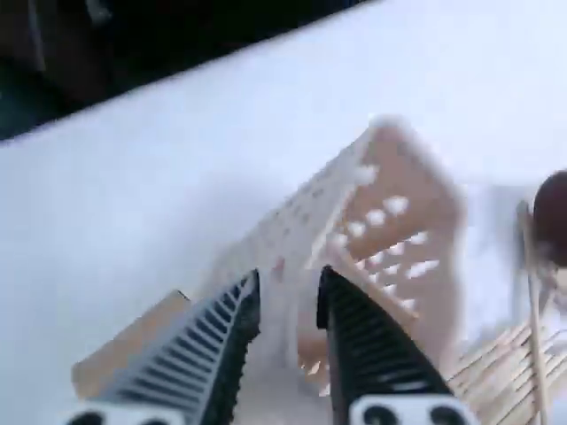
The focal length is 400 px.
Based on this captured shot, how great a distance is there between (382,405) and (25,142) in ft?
1.417

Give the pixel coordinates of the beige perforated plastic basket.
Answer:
(390, 213)

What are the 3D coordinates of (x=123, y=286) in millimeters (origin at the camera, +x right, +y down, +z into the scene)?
(-135, 61, 341)

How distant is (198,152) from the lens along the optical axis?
0.355 m

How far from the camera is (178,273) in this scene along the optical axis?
1.100 feet

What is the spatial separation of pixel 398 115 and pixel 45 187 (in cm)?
32.6

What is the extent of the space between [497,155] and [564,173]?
1.80 inches

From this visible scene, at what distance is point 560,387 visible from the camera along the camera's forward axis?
0.877 feet

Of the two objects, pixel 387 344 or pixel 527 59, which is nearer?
pixel 387 344

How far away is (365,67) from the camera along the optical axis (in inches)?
13.49

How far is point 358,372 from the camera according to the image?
0.285ft

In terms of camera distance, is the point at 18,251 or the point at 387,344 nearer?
the point at 387,344

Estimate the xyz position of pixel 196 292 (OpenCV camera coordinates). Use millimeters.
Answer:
(-71, 64, 329)

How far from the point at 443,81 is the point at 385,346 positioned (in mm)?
291

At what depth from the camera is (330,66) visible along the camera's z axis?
34.9cm

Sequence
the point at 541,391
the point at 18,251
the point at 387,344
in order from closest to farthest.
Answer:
1. the point at 387,344
2. the point at 541,391
3. the point at 18,251

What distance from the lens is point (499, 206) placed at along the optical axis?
0.299 meters

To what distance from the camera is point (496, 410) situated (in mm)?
271
